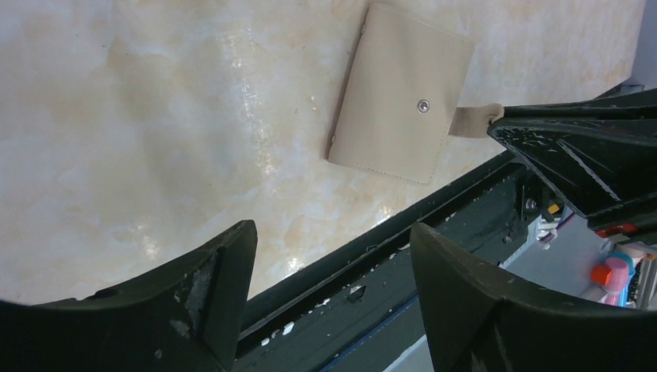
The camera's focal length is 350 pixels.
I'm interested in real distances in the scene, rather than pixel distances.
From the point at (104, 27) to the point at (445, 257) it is 16 centimeters.
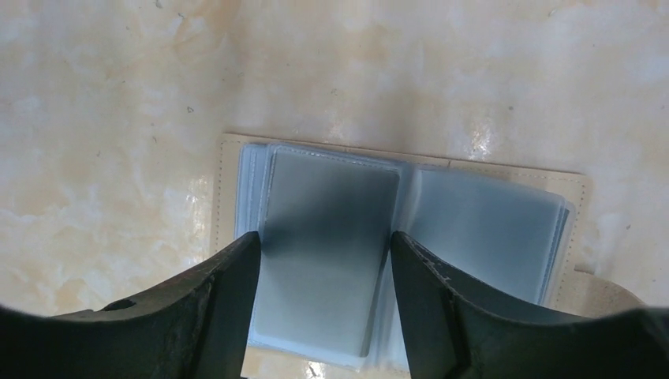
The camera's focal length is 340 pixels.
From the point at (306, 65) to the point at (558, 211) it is 12 centimeters.
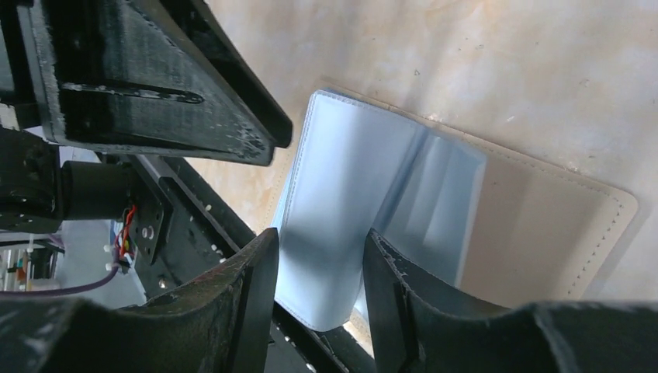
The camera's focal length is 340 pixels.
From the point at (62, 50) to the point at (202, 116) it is 5 centimeters.
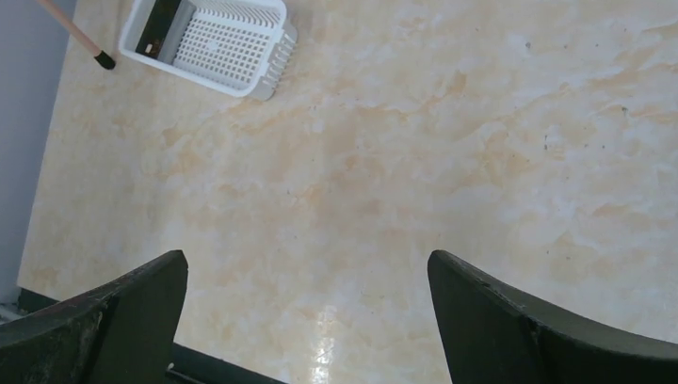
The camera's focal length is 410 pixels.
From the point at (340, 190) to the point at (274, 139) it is 10 centimeters.
